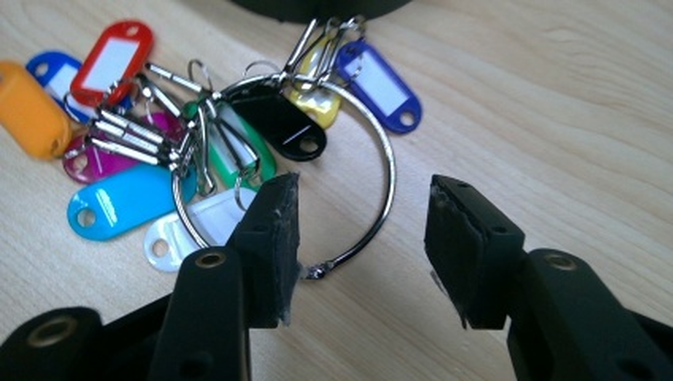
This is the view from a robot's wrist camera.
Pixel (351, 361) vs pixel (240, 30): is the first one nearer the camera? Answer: Yes
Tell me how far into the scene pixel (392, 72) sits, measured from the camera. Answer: Roughly 15.4 cm.
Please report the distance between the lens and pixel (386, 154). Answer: 14.8 cm or so.
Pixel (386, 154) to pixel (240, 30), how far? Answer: Approximately 8.7 cm.
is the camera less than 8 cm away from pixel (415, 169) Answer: No
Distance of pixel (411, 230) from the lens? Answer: 14.2 cm from the camera.
